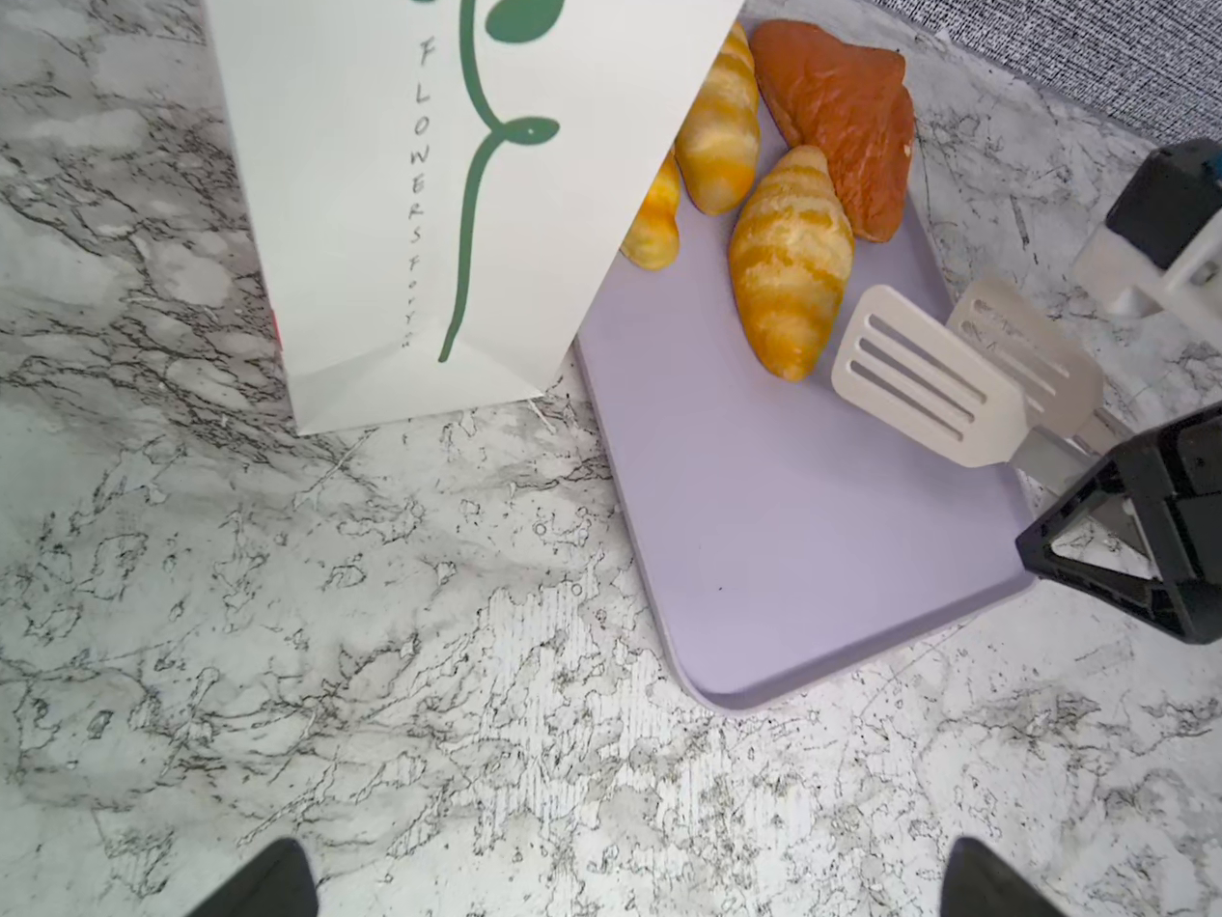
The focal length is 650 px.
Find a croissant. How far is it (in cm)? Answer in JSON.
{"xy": [790, 243], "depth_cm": 34.0}
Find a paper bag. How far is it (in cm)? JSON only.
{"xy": [468, 63], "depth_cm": 14.2}
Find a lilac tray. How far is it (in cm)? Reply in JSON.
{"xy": [816, 541], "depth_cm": 35.1}
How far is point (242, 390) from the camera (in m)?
0.265
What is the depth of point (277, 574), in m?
0.254
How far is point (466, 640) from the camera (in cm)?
27.4
